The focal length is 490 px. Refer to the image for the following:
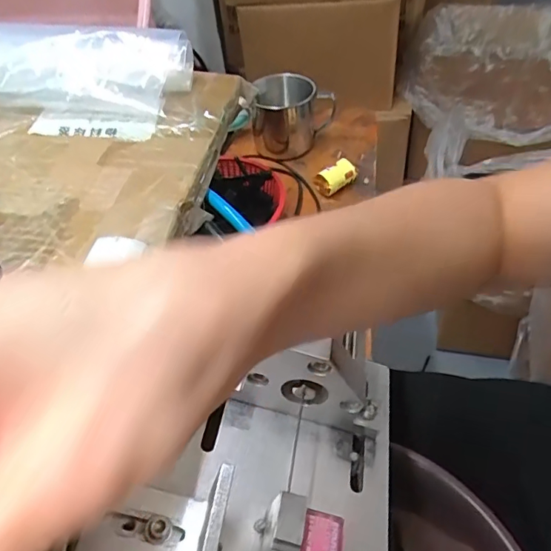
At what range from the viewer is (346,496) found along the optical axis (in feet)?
0.91

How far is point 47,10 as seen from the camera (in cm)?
61.4

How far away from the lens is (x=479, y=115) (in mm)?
1471

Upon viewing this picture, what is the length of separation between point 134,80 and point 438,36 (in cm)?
117.4

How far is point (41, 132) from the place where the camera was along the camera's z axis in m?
0.32

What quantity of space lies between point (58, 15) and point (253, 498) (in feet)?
2.07

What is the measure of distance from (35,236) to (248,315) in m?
0.19

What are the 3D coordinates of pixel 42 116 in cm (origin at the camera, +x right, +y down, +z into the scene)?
(-15.9, -10.9, 33.3)

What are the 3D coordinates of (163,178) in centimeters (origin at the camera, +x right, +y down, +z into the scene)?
(-6.6, -5.7, 28.6)

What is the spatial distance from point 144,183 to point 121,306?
192 mm

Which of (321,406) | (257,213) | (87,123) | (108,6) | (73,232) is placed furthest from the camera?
(108,6)

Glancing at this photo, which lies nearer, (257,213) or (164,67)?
(164,67)

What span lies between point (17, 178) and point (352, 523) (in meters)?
0.28

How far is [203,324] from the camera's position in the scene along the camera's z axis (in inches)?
4.18

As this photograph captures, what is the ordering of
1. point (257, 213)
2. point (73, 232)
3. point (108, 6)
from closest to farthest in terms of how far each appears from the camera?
1. point (73, 232)
2. point (257, 213)
3. point (108, 6)

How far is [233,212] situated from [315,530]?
0.576ft

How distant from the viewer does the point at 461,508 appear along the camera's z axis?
0.46 meters

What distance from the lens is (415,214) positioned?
22.5cm

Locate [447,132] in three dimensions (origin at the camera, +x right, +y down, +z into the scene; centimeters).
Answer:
(37.5, -31.2, 105.8)

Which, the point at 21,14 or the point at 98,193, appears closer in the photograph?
the point at 98,193

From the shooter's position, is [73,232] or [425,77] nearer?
[73,232]

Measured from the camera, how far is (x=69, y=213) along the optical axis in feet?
0.88

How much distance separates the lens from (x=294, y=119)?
53.1 centimetres
